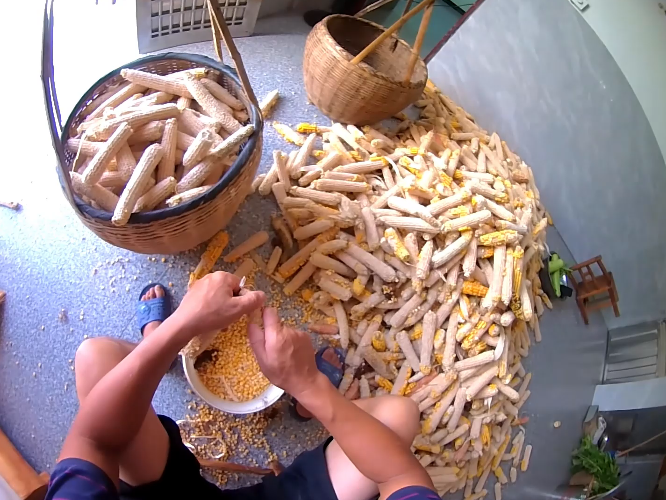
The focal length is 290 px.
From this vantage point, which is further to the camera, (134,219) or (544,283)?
(544,283)

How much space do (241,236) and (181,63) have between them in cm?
59.3

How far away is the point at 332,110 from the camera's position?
3.554ft

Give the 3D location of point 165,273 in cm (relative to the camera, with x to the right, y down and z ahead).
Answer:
(-52.6, 6.9, 79.4)

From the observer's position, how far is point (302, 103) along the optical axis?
1198 millimetres

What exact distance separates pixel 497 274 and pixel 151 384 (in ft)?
2.959

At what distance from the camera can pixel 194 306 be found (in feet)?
1.053

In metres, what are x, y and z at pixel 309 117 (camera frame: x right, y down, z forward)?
(-0.102, -0.589, 1.182)

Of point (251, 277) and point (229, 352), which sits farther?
point (251, 277)

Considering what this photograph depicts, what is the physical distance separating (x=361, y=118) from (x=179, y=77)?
0.747m

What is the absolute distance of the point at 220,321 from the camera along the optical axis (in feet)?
1.085

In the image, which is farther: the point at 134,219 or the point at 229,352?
the point at 229,352

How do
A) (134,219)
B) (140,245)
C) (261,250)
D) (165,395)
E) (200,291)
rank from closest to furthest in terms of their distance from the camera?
1. (200,291)
2. (134,219)
3. (140,245)
4. (165,395)
5. (261,250)

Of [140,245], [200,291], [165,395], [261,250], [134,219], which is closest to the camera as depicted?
[200,291]

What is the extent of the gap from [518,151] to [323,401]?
7.017 ft

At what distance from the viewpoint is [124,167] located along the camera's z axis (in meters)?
0.428

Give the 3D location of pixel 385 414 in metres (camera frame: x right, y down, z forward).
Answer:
(0.092, 0.280, 0.431)

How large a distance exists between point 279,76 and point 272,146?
0.459 m

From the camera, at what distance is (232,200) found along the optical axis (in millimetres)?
581

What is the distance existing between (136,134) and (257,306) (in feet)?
1.481

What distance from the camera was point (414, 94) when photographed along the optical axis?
985mm

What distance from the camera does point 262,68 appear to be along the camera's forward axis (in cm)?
117.8

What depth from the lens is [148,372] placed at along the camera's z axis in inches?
10.70
